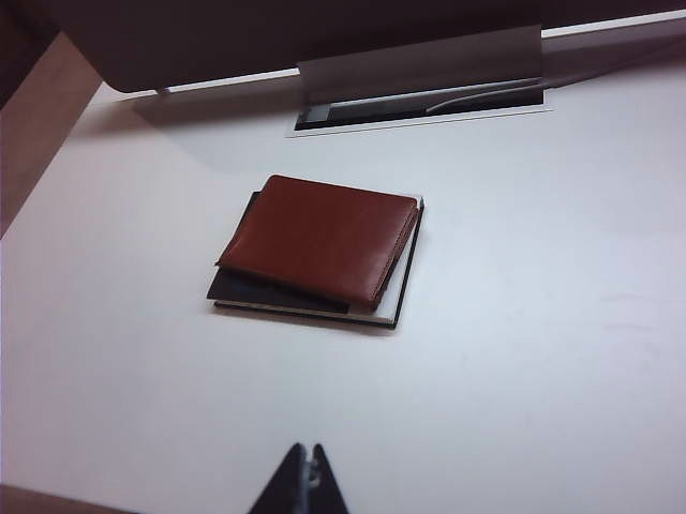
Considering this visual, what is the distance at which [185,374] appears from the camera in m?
0.586

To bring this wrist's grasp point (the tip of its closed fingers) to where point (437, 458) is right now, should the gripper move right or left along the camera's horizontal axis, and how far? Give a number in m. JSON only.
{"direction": "right", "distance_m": 0.091}

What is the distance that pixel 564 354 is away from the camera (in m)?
0.472

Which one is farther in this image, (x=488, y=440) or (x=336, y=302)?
(x=336, y=302)

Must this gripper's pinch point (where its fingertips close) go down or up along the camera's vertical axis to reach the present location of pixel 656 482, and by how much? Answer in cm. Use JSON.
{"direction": "down", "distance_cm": 14.7}

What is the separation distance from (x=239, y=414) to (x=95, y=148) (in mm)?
653

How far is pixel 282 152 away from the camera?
763 millimetres

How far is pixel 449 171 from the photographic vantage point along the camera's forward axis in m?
0.642

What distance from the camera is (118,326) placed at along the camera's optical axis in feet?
2.170

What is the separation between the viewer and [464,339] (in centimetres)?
50.9

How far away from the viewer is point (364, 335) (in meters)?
0.546

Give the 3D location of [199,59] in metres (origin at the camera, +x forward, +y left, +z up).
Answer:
(0.851, 0.259, 0.341)

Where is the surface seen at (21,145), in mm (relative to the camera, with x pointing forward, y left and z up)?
(2473, 1655, 559)

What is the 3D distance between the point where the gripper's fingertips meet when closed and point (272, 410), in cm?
45.8

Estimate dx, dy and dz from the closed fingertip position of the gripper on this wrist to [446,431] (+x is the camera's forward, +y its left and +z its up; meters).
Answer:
(0.369, -0.101, -0.130)

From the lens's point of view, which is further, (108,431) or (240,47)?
(240,47)

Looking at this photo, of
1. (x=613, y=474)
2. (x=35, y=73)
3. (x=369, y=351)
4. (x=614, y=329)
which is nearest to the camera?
(x=613, y=474)

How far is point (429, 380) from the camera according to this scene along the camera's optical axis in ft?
1.629

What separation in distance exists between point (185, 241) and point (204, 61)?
1.139ft

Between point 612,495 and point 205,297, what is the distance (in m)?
0.495

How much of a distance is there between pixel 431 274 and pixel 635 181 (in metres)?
0.251

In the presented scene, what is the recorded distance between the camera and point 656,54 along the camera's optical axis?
648mm

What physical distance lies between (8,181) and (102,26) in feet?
6.288

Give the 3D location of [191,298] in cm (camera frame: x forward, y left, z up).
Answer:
(65.1, 21.0, -5.7)

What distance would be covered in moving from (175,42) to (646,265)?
0.775 metres

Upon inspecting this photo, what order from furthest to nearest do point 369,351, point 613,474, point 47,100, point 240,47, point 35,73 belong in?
1. point 35,73
2. point 47,100
3. point 240,47
4. point 369,351
5. point 613,474

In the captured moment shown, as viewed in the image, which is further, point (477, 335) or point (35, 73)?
point (35, 73)
